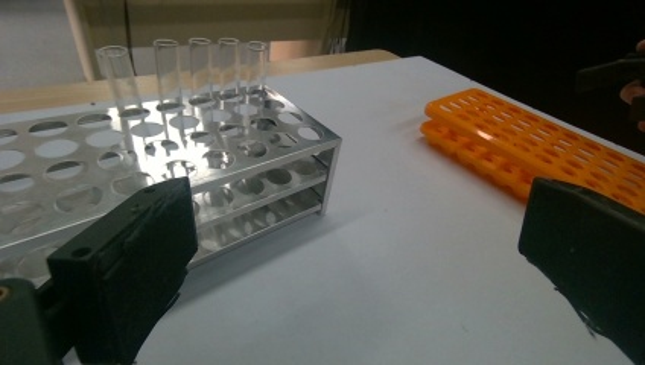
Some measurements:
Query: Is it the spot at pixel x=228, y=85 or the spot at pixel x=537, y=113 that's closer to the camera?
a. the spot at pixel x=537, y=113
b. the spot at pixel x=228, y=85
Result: b. the spot at pixel x=228, y=85
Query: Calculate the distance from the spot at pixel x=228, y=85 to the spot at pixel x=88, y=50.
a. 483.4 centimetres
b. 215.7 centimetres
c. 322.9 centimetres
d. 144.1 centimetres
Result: d. 144.1 centimetres
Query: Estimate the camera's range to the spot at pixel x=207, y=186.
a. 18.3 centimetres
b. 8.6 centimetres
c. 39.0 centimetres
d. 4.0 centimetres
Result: a. 18.3 centimetres
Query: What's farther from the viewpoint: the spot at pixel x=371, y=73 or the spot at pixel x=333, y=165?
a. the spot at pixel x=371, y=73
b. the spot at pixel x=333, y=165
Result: a. the spot at pixel x=371, y=73
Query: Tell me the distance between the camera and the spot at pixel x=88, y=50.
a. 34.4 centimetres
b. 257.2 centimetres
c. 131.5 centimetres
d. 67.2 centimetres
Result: c. 131.5 centimetres
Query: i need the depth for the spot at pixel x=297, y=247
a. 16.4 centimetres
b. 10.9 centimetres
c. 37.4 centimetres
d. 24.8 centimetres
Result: d. 24.8 centimetres
